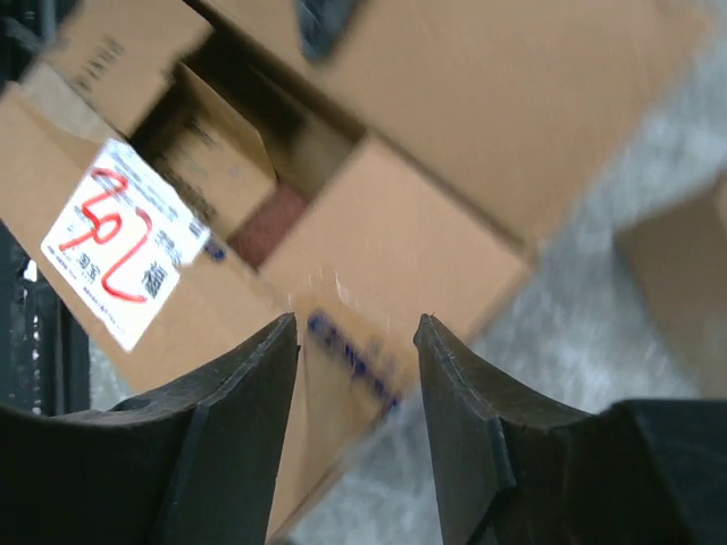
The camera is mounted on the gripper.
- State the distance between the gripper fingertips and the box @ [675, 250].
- 17 cm
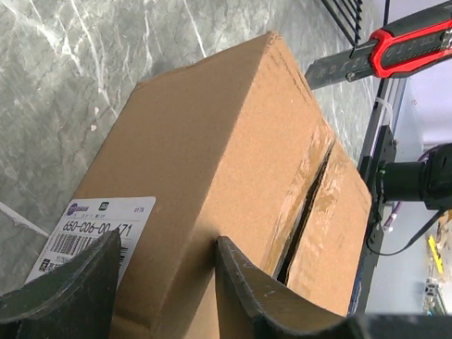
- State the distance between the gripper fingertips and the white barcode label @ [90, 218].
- 6 cm
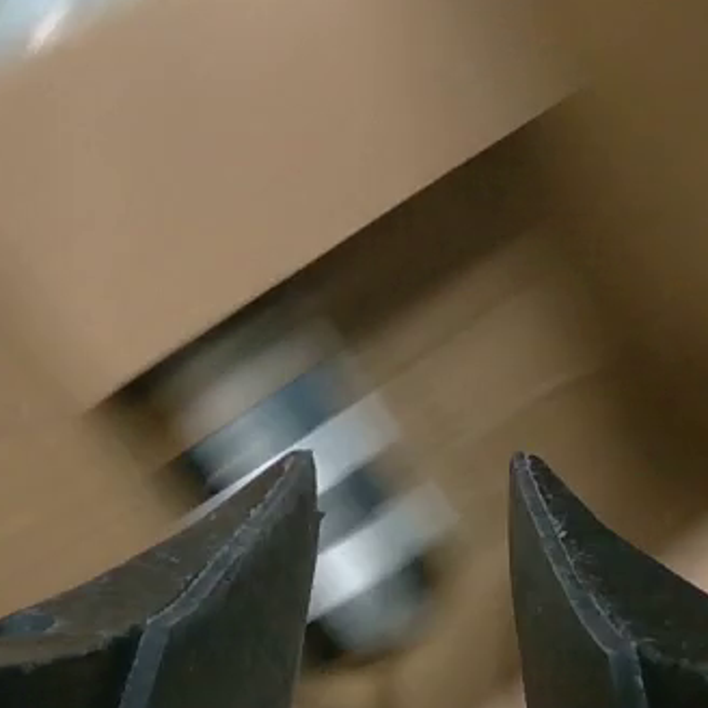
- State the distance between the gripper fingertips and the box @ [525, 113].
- 14 cm
